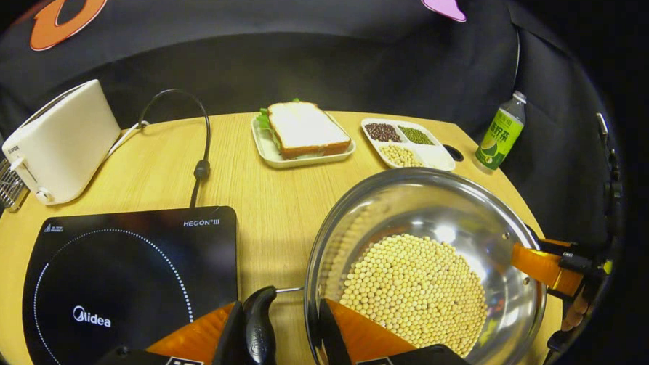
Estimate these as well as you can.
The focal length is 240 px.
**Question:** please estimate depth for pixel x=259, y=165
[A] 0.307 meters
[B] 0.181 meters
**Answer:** [A] 0.307 meters

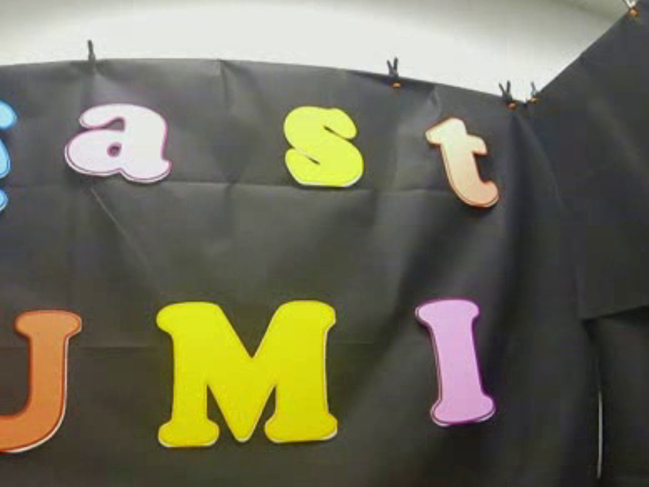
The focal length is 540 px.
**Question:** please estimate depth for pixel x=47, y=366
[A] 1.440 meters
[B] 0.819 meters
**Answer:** [B] 0.819 meters

